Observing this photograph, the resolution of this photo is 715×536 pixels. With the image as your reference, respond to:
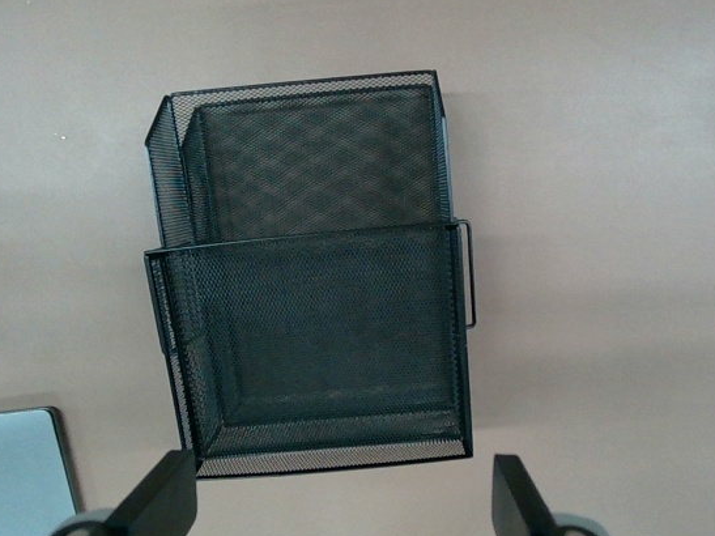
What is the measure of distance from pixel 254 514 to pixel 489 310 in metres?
0.367

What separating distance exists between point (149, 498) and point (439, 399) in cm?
45.7

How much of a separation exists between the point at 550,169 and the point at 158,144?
0.381 meters

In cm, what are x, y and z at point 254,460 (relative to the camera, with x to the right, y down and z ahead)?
(-9.2, 17.2, 45.0)

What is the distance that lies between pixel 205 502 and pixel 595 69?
64.7 cm

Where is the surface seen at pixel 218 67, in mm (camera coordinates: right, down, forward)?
(-141, -205, 528)

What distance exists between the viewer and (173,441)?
590 millimetres

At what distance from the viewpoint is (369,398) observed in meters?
0.562

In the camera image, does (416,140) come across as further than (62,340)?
No

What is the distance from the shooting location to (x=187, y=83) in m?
0.533

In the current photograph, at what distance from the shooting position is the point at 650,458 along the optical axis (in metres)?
0.563

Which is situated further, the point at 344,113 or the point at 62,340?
the point at 62,340

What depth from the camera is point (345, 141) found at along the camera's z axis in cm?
53.2

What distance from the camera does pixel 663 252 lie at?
530 mm

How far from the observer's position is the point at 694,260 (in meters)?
0.529

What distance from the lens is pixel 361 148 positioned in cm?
53.2
